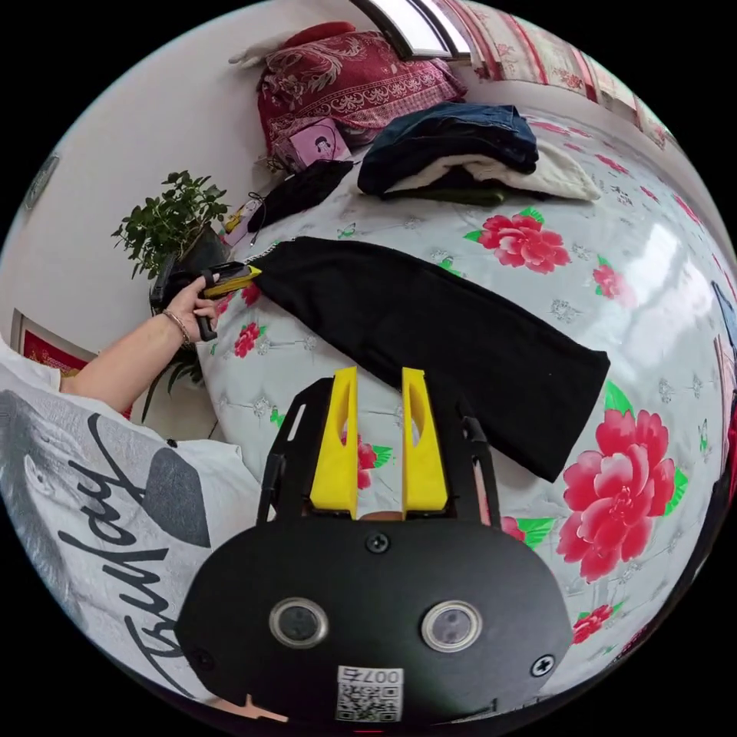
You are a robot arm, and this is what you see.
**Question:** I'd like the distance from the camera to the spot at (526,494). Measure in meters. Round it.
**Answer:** I'd estimate 0.17 m.

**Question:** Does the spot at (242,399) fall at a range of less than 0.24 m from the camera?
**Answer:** No.

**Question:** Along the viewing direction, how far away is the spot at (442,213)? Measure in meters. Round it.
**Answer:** Estimated at 0.34 m.

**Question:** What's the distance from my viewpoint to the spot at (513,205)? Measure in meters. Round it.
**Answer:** 0.28 m, roughly.

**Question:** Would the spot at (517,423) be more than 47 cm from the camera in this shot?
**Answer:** No.

